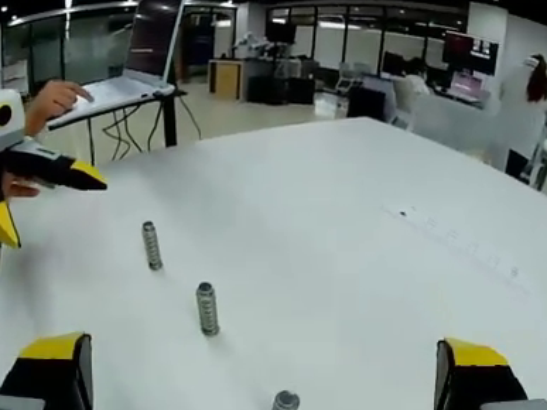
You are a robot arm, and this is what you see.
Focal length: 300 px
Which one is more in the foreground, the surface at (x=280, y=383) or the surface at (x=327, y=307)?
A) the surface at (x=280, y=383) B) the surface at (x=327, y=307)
A)
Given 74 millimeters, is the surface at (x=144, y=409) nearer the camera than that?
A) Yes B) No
B)
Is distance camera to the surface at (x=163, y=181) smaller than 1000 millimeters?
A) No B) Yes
B)
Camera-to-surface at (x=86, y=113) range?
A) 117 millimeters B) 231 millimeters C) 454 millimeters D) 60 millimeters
C)
